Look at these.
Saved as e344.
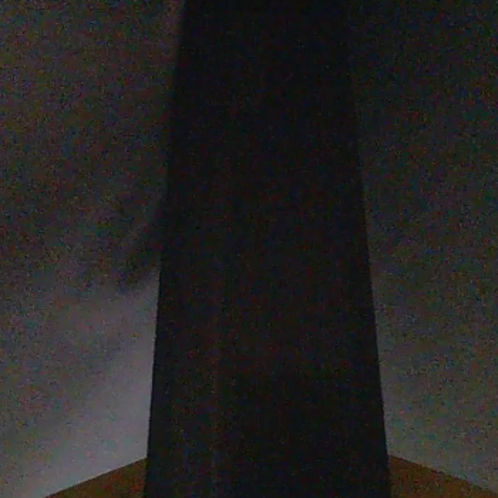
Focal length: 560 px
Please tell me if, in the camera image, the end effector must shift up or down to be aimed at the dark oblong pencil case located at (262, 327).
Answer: Up.
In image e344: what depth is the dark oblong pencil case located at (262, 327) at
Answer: 7.0 centimeters.
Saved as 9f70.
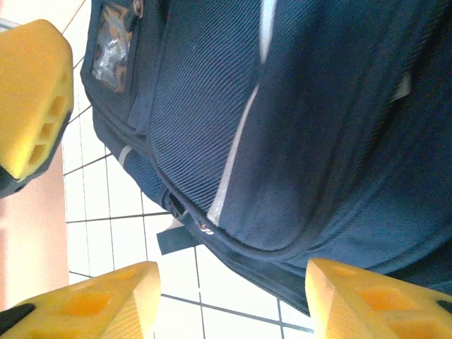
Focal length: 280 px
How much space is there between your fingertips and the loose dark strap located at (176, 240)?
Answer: 23.4 centimeters.
